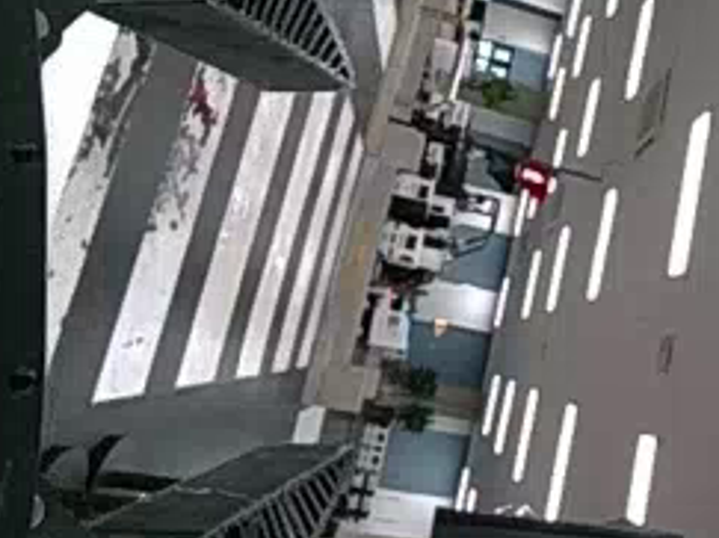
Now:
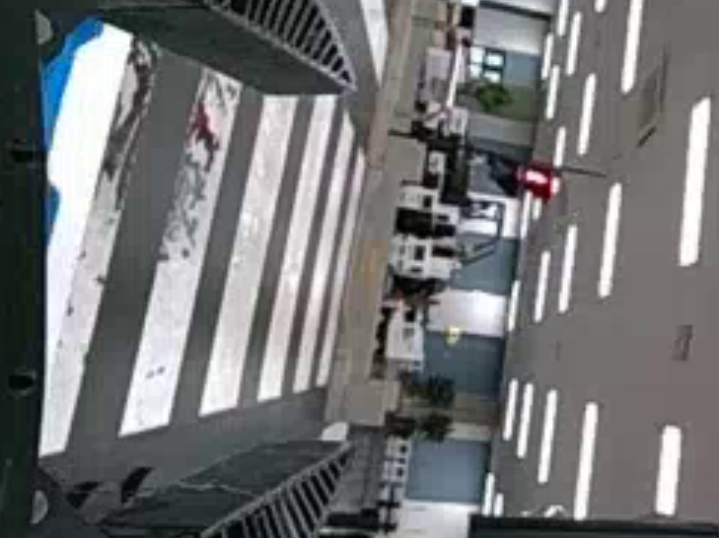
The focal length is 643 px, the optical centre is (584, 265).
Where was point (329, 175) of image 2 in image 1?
[325, 160]
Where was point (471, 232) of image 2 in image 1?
[465, 225]
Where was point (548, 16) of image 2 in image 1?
[560, 16]
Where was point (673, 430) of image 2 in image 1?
[648, 438]
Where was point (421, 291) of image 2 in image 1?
[409, 280]
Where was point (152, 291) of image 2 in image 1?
[136, 261]
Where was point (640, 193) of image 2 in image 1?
[635, 201]
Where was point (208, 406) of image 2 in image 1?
[184, 380]
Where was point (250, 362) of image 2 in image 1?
[230, 338]
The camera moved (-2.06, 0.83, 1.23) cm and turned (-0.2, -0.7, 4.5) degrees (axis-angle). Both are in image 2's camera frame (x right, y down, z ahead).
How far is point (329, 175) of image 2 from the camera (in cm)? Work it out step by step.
Match in image 1: (325, 160)
Lens distortion: small
Corrected for the turn = (325, 160) rotated by (0.2, 0.7, -4.5) degrees = (326, 178)
Shift in x = 326 - 329 = -3 px, too small to triangulate
Depth by eye ≈ 473.7 cm
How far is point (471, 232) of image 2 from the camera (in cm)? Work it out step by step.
Match in image 1: (465, 225)
Lens distortion: small
Corrected for the turn = (465, 225) rotated by (0.2, 0.7, -4.5) degrees = (470, 232)
Shift in x = 470 - 471 = -1 px, too small to triangulate
Depth by eye ≈ 1251.7 cm
